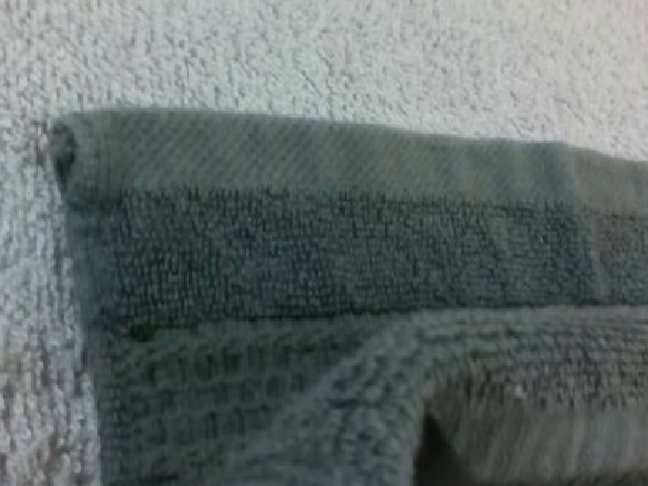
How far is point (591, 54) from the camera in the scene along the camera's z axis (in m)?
0.263

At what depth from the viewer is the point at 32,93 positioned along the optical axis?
15.3cm

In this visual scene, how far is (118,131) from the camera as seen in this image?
12.2cm

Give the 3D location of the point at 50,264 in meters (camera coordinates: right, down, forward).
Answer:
(-0.043, 0.003, 0.137)

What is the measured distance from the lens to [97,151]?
4.55 inches

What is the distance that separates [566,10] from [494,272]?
14.7cm

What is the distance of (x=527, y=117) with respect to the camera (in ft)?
0.767

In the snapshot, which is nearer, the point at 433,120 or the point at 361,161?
the point at 361,161

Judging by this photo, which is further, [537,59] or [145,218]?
[537,59]

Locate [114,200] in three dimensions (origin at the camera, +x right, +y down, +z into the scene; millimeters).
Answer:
(-26, -5, 110)

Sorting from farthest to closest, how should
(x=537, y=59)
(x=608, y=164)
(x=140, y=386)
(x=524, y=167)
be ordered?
(x=537, y=59) → (x=608, y=164) → (x=524, y=167) → (x=140, y=386)

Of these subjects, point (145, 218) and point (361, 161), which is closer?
point (145, 218)

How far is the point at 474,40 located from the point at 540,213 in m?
0.091

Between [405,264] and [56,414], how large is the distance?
0.059m

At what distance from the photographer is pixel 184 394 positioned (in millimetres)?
104

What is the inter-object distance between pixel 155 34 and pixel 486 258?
3.14 inches

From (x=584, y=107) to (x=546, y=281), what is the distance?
11.7 cm

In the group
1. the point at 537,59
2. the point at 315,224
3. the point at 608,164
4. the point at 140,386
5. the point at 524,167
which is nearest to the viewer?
the point at 140,386

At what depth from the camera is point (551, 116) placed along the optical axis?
241mm

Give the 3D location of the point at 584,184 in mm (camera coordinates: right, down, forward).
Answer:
(50, -11, 166)

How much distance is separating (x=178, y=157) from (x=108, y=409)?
0.114 feet

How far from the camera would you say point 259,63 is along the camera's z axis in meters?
0.186

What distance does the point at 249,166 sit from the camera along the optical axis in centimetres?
12.3
